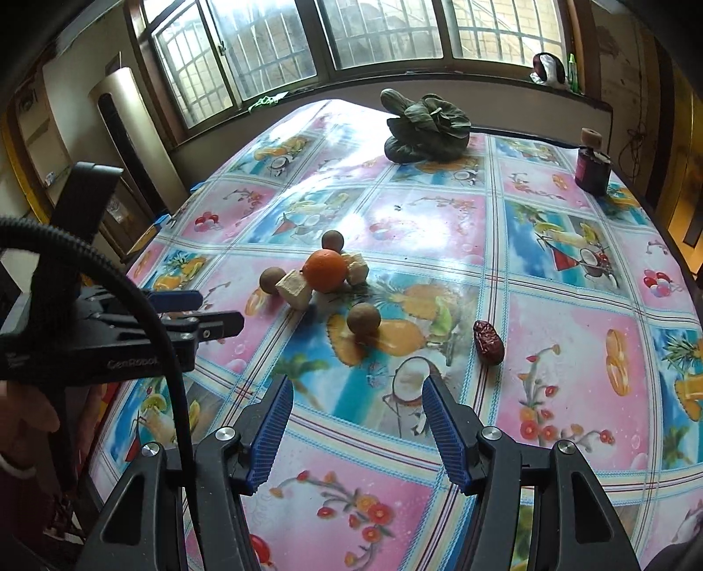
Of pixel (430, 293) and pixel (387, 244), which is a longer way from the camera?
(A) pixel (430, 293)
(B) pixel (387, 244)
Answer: B
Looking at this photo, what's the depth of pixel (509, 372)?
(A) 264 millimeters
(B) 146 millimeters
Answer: B
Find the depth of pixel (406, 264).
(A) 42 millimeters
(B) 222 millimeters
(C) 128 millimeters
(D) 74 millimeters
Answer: B
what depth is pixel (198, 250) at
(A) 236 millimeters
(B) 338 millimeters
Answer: B
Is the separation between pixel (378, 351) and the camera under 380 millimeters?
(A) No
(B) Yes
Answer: B
